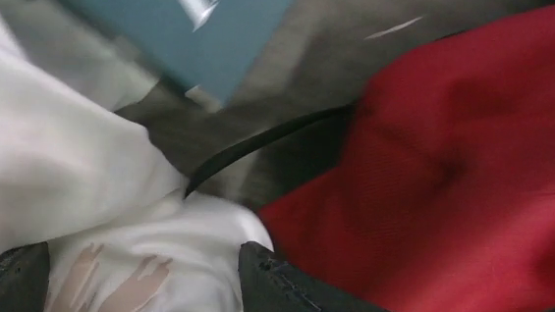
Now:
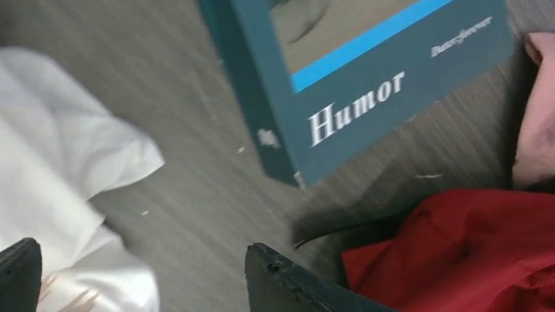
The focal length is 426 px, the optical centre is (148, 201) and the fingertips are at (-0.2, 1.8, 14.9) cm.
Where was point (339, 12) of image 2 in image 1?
out of view
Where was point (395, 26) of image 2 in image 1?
out of view
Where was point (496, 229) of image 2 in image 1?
[511, 103]
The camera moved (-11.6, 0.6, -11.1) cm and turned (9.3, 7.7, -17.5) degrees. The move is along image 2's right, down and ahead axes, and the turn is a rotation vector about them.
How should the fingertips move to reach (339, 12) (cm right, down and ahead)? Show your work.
Match in image 1: out of view, so can't triangulate
Depth ≈ 22.4 cm
Right of the camera ≈ 10.1 cm
Down from the camera ≈ -10.1 cm
From the fingertips = (right, down, depth) - fingertips = (10.1, -10.1, 22.4) - (-0.2, 1.8, 14.9) = (10.3, -11.9, 7.5) cm
Is that point where the fingertips would close? no
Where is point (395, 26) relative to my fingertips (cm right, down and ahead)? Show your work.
Match in image 1: out of view, so can't triangulate
Depth ≈ 23.7 cm
Right of the camera ≈ 13.9 cm
Down from the camera ≈ -9.9 cm
From the fingertips = (right, down, depth) - fingertips = (13.9, -9.9, 23.7) - (-0.2, 1.8, 14.9) = (14.1, -11.7, 8.8) cm
Is that point where the fingertips would close? no
